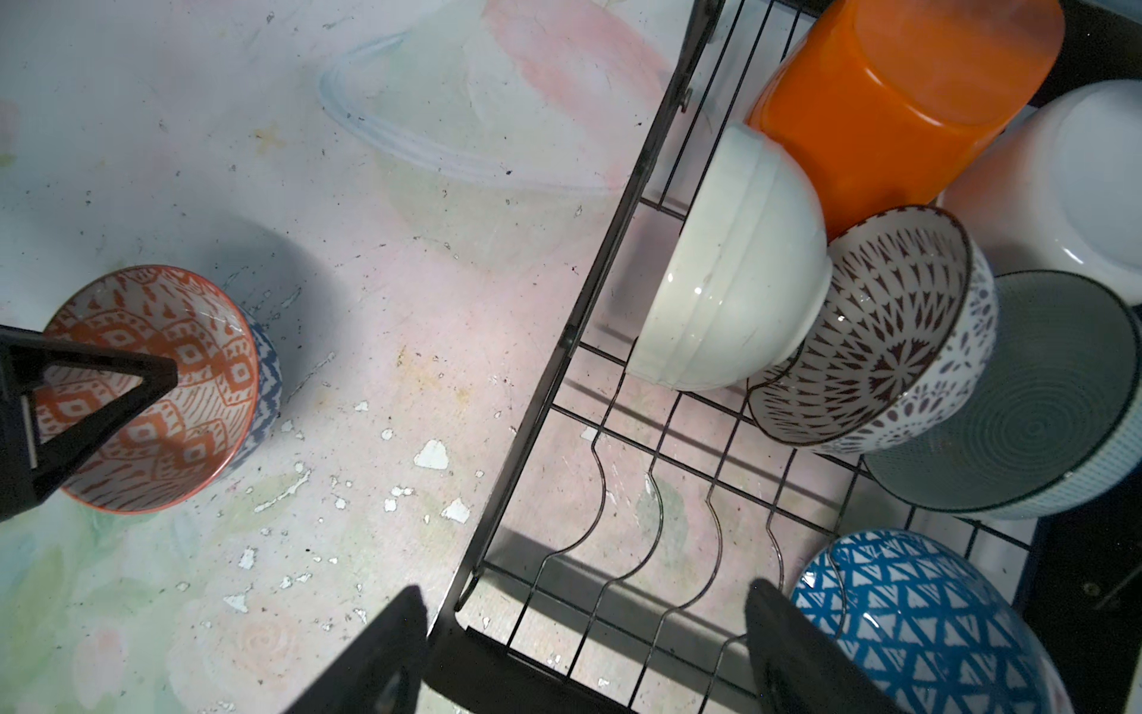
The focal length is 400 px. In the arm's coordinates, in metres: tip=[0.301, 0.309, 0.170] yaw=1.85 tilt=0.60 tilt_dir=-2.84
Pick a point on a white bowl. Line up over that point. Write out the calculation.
White bowl: pixel (723, 265)
Spot straight below the gripper: (582, 495)
Error right in the image ≈ 0.052 m
Error up in the image ≈ 0.093 m
Image right, in the arm's axes = (cos(yaw), sin(yaw)) = (cos(1.85), sin(1.85)) = (-0.276, 0.961)
Image up, in the arm's axes = (-sin(yaw), cos(yaw)) = (-0.961, -0.276)
Move = error right × image right + error up × image up = 0.052 × (-0.276, 0.961) + 0.093 × (-0.961, -0.276) = (-0.104, 0.024) m
New position = tip + move = (0.301, 0.309) + (-0.104, 0.024) = (0.197, 0.333) m
Distance to move = √((-0.104)² + 0.024²) = 0.107 m
Already lined up (within 0.02 m)? 0.107 ≥ 0.02, so no
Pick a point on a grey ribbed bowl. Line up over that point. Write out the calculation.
Grey ribbed bowl: pixel (1038, 402)
Spot straight below the gripper: (582, 495)
Error right in the image ≈ 0.205 m
Error up in the image ≈ 0.051 m
Image right, in the arm's axes = (cos(yaw), sin(yaw)) = (cos(1.85), sin(1.85)) = (-0.276, 0.961)
Image up, in the arm's axes = (-sin(yaw), cos(yaw)) = (-0.961, -0.276)
Move = error right × image right + error up × image up = 0.205 × (-0.276, 0.961) + 0.051 × (-0.961, -0.276) = (-0.106, 0.183) m
New position = tip + move = (0.301, 0.309) + (-0.106, 0.183) = (0.195, 0.492) m
Distance to move = √((-0.106)² + 0.183²) = 0.211 m
Already lined up (within 0.02 m)? 0.211 ≥ 0.02, so no
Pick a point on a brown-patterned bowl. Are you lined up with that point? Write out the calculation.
Brown-patterned bowl: pixel (896, 328)
Spot straight below the gripper: (582, 495)
Error right in the image ≈ 0.159 m
Error up in the image ≈ 0.087 m
Image right, in the arm's axes = (cos(yaw), sin(yaw)) = (cos(1.85), sin(1.85)) = (-0.276, 0.961)
Image up, in the arm's axes = (-sin(yaw), cos(yaw)) = (-0.961, -0.276)
Move = error right × image right + error up × image up = 0.159 × (-0.276, 0.961) + 0.087 × (-0.961, -0.276) = (-0.127, 0.129) m
New position = tip + move = (0.301, 0.309) + (-0.127, 0.129) = (0.174, 0.438) m
Distance to move = √((-0.127)² + 0.129²) = 0.181 m
Lined up (within 0.02 m)? 0.181 ≥ 0.02, so no
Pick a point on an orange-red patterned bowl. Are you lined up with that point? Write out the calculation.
Orange-red patterned bowl: pixel (212, 398)
Spot straight below the gripper: (582, 495)
Error right in the image ≈ -0.213 m
Error up in the image ≈ 0.053 m
Image right, in the arm's axes = (cos(yaw), sin(yaw)) = (cos(1.85), sin(1.85)) = (-0.276, 0.961)
Image up, in the arm's axes = (-sin(yaw), cos(yaw)) = (-0.961, -0.276)
Move = error right × image right + error up × image up = -0.213 × (-0.276, 0.961) + 0.053 × (-0.961, -0.276) = (0.008, -0.219) m
New position = tip + move = (0.301, 0.309) + (0.008, -0.219) = (0.309, 0.090) m
Distance to move = √(0.008² + (-0.219)²) = 0.219 m
Lined up (within 0.02 m)? 0.219 ≥ 0.02, so no
